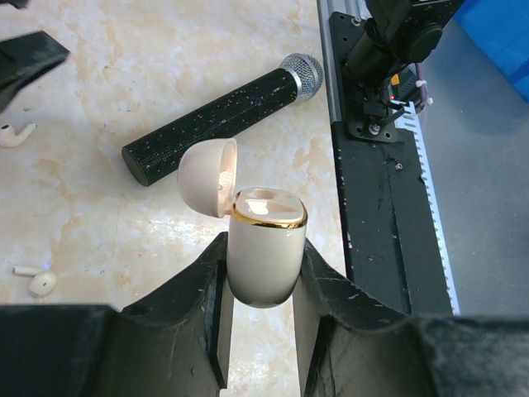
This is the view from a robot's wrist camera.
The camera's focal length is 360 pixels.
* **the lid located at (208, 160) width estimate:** 20 millimetres
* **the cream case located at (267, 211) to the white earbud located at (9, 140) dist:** 286 millimetres
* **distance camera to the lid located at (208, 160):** 119 millimetres
